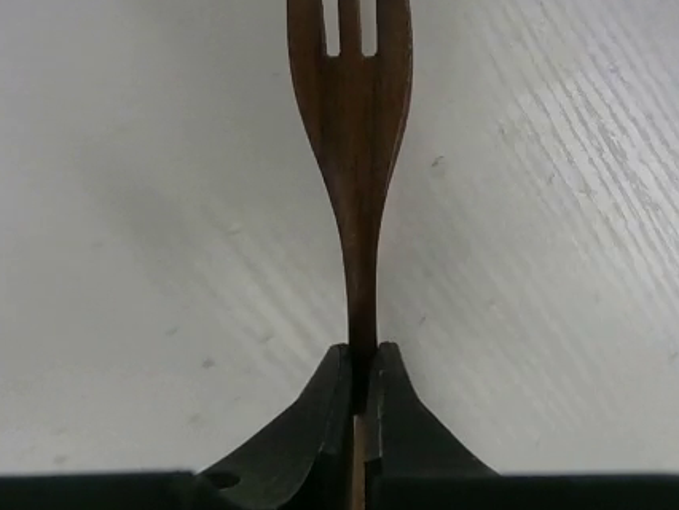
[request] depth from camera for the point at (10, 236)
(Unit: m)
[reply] Roughly 0.175 meters.
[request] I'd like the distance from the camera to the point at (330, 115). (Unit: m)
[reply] About 0.135 meters.
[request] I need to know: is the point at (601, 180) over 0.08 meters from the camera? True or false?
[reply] True.
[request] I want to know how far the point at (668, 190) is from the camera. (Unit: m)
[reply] About 0.145 meters.
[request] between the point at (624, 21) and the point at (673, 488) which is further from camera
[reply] The point at (624, 21), by depth.
